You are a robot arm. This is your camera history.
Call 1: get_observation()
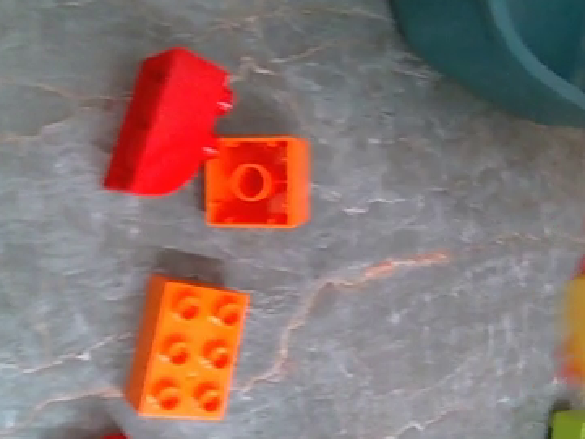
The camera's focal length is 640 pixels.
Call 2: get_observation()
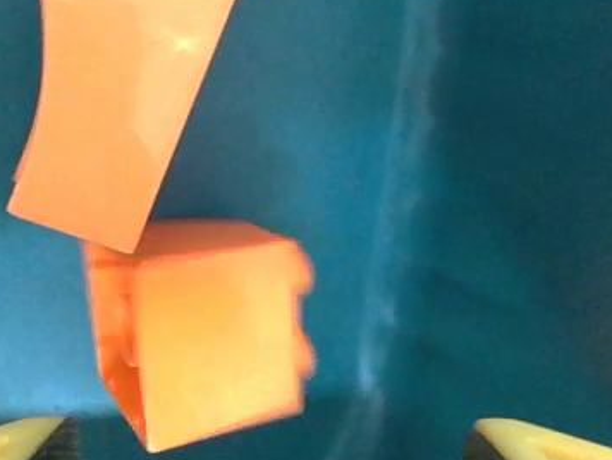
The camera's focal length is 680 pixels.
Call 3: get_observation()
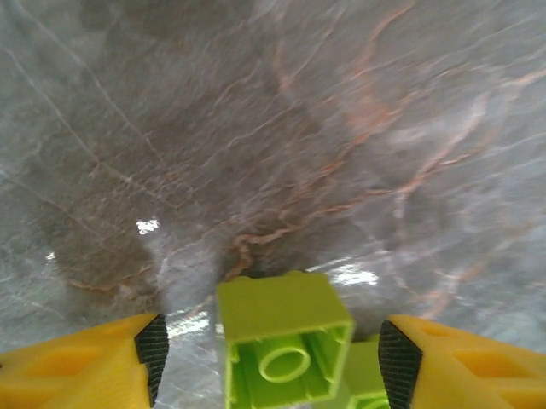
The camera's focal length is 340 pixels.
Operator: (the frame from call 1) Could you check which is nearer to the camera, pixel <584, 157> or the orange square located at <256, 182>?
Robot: orange square located at <256, 182>
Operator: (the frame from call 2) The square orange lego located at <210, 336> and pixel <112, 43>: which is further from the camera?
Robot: square orange lego located at <210, 336>
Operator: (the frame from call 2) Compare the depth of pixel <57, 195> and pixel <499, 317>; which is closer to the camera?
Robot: pixel <57, 195>
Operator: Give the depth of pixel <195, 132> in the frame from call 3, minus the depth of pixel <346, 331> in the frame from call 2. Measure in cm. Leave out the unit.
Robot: -8.0
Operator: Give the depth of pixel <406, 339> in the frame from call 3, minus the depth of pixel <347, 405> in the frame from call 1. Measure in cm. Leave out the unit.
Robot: -20.8
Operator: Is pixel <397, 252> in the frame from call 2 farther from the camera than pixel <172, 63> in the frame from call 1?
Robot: No.
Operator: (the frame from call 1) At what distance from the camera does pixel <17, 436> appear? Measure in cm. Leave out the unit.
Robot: 21.0
